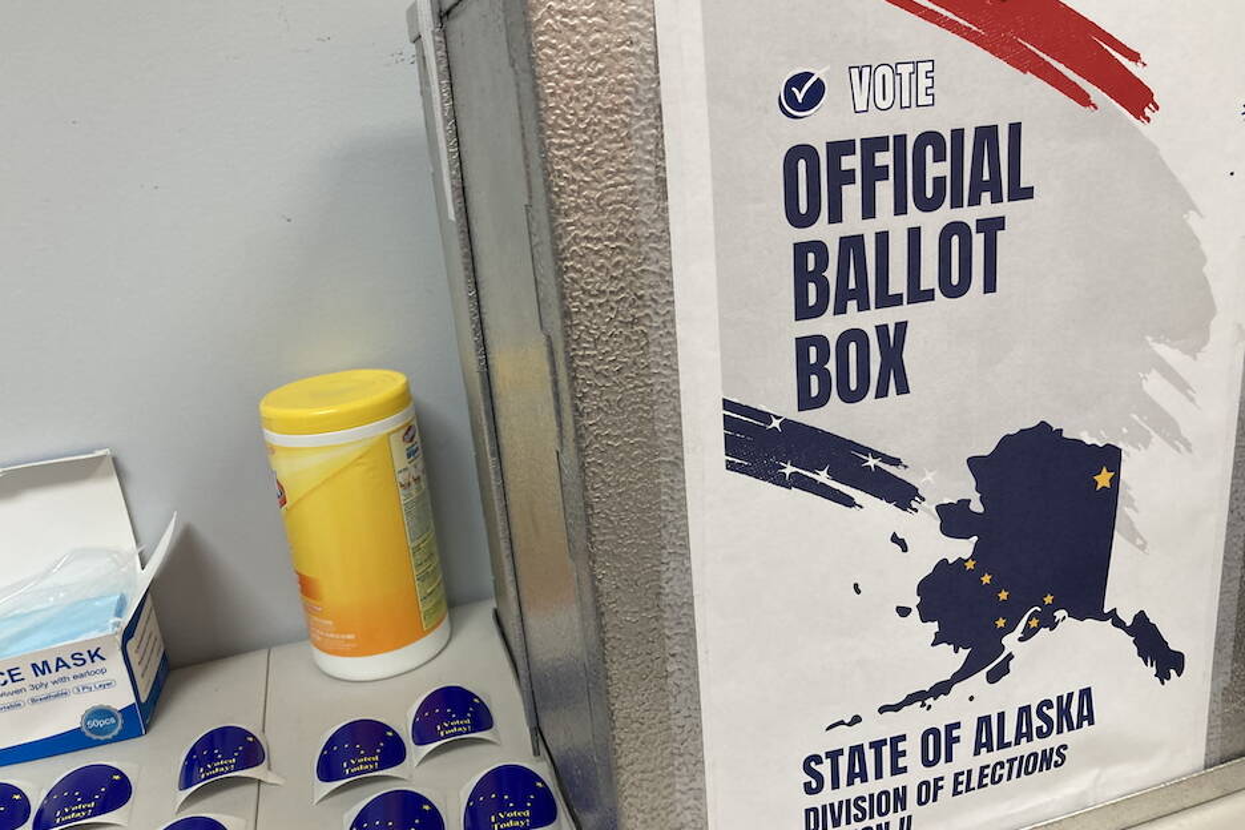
(1) the disinfecting wipes canister near (358,522) broader than 200 mm
Solution: no
(2) Length of the yellow plastic lid near (335,402), in mm?
Solution: ~95 mm
(3) Please tell me the depth of the disinfecting wipes canister near (358,522) as seen from the camera. Measure in mm.
Solution: ~886 mm
